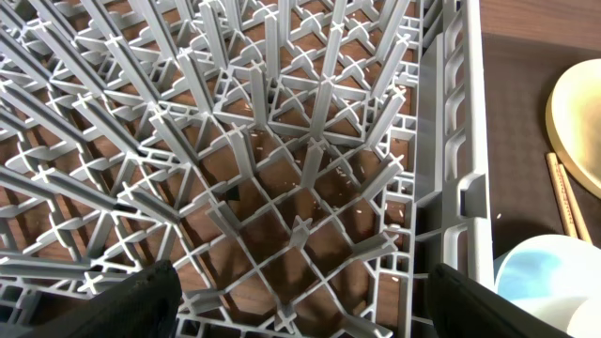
Query: In a list sorted by decreasing x-coordinate, would an object exactly at the image centre come before or after the dish rack at <167, 95>?
Result: before
Query: Suppose the image is cut in two down the middle and only the right piece is saved. Is the part of the dish rack at <167, 95> in the saved piece?
Result: no
Query: Which half of the photo, right or left, would you crop off to get rid of the part of the yellow plate at <575, 99>?
Result: right
Query: If the robot grabbed at the view's centre and missed the yellow plate at <575, 99>, on which side of the yellow plate at <575, 99> did that attempt land, left or right?
Result: left
